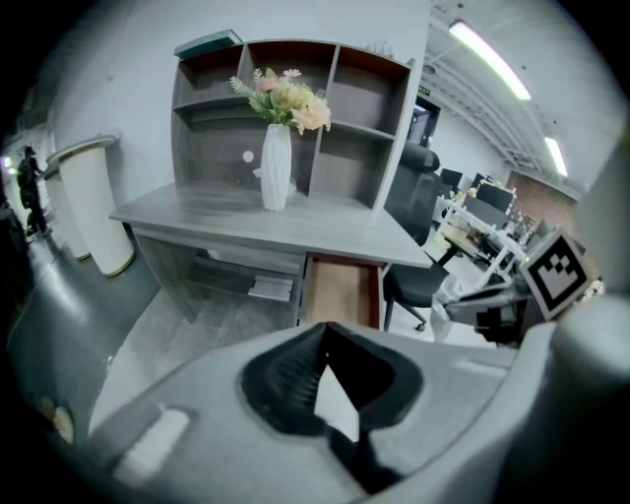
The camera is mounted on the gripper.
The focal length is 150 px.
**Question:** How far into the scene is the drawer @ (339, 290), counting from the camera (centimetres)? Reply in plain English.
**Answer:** From the lens, the drawer @ (339, 290) is about 38.3 cm away.

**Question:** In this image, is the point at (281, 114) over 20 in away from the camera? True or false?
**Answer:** false

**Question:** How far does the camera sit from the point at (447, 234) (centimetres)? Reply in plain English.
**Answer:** In this image, the depth of the point at (447, 234) is roughly 212.3 cm.

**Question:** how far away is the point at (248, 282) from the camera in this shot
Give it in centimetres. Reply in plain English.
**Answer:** The camera sees the point at (248, 282) at a depth of 69.5 cm.

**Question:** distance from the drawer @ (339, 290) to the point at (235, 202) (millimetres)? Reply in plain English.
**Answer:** The actual distance between the drawer @ (339, 290) and the point at (235, 202) is close to 391 mm.

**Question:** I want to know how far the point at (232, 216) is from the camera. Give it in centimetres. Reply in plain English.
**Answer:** Measured from the camera, the point at (232, 216) is 32.4 cm away.

